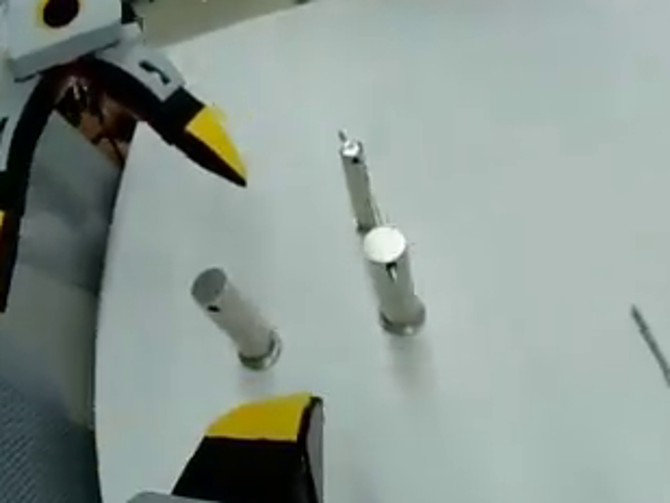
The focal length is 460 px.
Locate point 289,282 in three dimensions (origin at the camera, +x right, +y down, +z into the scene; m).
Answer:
(-0.028, 0.019, 0.282)

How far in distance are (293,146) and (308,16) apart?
0.273m

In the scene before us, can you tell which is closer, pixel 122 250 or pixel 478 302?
pixel 478 302

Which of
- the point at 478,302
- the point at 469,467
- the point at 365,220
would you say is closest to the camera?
the point at 469,467

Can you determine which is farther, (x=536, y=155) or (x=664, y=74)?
(x=664, y=74)

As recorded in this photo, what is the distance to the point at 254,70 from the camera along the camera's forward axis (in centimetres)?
46.8

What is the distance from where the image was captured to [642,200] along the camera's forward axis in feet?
0.834

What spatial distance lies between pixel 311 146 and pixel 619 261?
0.243m

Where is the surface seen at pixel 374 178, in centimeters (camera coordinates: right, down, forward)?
(2.7, -5.1, 32.2)

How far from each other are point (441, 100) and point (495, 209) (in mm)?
133

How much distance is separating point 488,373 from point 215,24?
2901 mm

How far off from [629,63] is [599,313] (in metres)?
0.294

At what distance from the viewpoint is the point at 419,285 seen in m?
0.259

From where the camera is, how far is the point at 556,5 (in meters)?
0.456

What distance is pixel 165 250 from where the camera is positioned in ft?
1.068

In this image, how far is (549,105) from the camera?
334 millimetres

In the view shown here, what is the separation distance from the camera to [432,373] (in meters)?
0.224

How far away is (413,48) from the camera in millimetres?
433

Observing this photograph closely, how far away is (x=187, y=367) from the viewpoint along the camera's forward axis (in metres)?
0.261

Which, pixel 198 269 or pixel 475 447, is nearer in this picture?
pixel 475 447

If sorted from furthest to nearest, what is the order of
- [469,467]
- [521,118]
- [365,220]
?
[521,118]
[365,220]
[469,467]

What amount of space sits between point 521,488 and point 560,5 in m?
0.531

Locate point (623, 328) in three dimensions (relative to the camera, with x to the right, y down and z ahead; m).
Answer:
(0.149, 0.045, 0.208)
